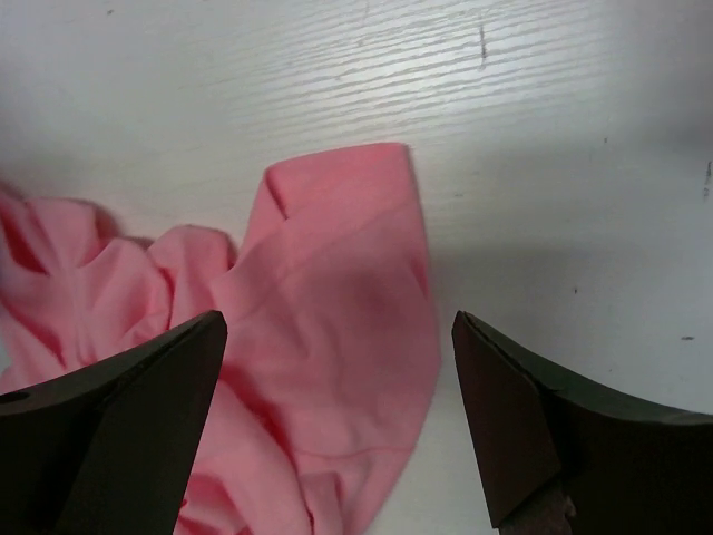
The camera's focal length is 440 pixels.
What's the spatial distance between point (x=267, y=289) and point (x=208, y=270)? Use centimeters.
3.3cm
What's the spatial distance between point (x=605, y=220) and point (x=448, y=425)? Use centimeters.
13.1cm
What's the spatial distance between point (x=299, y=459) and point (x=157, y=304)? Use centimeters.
11.1cm
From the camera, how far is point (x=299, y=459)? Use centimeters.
22.4cm
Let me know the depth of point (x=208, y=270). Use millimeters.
230mm
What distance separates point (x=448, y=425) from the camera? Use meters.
0.238m
